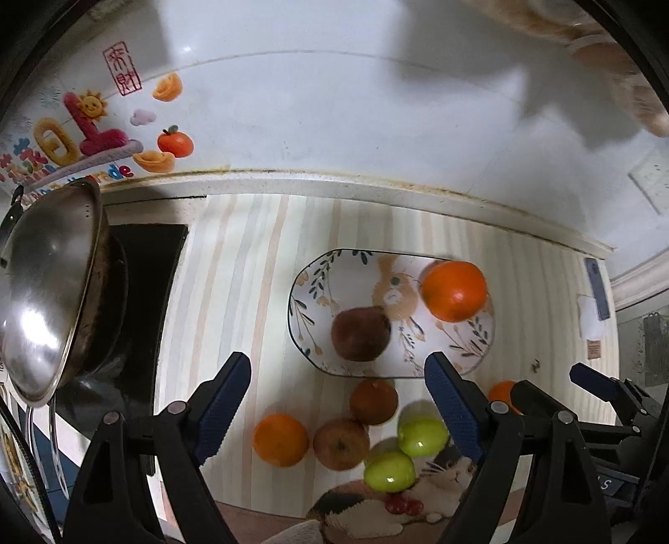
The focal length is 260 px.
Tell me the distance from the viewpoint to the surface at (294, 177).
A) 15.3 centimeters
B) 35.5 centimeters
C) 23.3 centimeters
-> B
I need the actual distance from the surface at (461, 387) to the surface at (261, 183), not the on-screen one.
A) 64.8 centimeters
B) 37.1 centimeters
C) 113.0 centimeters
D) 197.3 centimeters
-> B
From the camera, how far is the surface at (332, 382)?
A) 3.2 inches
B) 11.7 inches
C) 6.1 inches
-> B
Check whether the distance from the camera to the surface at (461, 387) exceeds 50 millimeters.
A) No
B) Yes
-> B
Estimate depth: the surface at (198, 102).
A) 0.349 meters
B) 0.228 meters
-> B
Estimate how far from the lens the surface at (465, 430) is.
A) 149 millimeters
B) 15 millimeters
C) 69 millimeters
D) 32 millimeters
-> C
